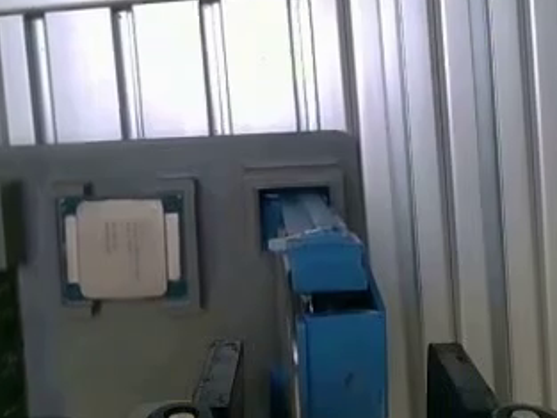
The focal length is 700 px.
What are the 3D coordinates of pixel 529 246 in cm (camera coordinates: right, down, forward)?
(11.3, 1.6, 31.7)

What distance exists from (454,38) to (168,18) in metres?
0.127

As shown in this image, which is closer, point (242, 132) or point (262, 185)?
point (262, 185)

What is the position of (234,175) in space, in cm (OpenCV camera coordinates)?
(-1.9, -1.5, 30.6)

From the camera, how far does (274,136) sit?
1.005 feet

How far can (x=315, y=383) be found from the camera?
160mm

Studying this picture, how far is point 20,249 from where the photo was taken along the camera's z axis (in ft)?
0.997

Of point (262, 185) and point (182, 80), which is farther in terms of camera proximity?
point (182, 80)

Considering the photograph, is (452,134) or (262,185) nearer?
(262,185)

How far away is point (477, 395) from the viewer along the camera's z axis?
12.8cm

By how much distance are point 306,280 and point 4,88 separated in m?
0.213

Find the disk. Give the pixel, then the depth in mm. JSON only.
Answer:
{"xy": [331, 326], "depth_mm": 158}

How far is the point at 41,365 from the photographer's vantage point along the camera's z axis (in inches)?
12.64

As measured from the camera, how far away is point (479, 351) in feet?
1.059

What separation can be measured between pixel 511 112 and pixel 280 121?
0.339 feet

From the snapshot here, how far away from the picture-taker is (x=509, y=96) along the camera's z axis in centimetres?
30.8

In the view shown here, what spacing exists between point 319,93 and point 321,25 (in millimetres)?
30

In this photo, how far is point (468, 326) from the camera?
32.1 centimetres
